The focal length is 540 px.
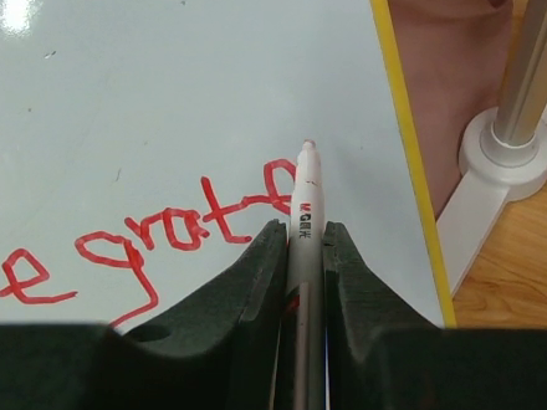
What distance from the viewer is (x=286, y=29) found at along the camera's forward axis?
0.599ft

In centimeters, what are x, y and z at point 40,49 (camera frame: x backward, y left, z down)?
(-18.2, 7.7, -5.2)

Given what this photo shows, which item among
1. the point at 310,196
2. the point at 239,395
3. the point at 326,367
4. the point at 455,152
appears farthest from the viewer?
the point at 455,152

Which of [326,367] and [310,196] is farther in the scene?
[310,196]

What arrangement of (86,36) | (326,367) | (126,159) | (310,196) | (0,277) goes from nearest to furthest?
(326,367) → (310,196) → (86,36) → (126,159) → (0,277)

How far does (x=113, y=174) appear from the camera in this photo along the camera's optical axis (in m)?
0.206

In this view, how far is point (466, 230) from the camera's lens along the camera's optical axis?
0.318 metres

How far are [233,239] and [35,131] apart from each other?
0.083 metres

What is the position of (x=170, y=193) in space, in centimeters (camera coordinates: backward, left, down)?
(-21.1, 3.9, -0.5)

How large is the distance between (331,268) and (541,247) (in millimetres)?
266

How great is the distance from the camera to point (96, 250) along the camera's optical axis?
0.222m

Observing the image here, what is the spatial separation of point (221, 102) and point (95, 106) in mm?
44

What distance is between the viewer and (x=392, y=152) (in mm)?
204

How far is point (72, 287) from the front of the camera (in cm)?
23.0

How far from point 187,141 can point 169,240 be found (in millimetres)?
44

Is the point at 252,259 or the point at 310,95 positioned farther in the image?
the point at 310,95

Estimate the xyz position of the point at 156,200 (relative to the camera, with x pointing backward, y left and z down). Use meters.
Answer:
(-0.212, 0.045, -0.002)

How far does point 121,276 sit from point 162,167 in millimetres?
53

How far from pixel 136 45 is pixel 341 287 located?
0.411 feet

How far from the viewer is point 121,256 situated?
0.224 m

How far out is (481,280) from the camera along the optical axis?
1.066 ft

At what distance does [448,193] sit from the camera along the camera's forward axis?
1.117ft

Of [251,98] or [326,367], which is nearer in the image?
[326,367]
